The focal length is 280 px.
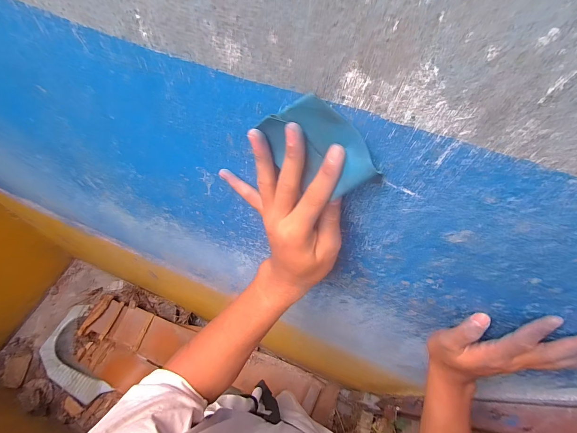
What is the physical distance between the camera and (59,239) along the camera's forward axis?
1269 mm

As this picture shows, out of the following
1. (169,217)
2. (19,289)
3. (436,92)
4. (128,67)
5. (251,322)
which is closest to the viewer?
(436,92)

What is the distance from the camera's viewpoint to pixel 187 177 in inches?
13.27

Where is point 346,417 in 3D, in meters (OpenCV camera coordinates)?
(0.251, 0.891, 1.269)

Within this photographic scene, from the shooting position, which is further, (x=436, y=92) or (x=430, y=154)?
(x=430, y=154)

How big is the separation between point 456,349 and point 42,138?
0.627 meters

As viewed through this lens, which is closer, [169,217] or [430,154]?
[430,154]

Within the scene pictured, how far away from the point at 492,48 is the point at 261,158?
15.6cm

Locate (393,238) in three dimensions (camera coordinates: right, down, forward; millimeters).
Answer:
(102, 21, 281)

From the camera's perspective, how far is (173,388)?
1.049 ft

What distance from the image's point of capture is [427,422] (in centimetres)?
38.3

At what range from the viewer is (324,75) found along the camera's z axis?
0.570ft

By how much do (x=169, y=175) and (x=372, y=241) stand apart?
0.841ft

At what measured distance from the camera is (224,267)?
58.1 centimetres

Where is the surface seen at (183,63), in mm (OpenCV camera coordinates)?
(-79, -113, 205)

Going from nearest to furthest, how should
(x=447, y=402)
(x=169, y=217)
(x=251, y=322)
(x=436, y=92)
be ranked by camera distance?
(x=436, y=92) → (x=251, y=322) → (x=447, y=402) → (x=169, y=217)

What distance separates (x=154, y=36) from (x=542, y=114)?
9.38 inches

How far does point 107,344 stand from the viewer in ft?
4.018

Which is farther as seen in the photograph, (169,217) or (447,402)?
(169,217)

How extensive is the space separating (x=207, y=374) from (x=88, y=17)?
1.196 ft

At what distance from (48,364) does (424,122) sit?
1.643m

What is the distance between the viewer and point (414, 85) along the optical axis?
161 millimetres

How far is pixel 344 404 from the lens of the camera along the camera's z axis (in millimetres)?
1307
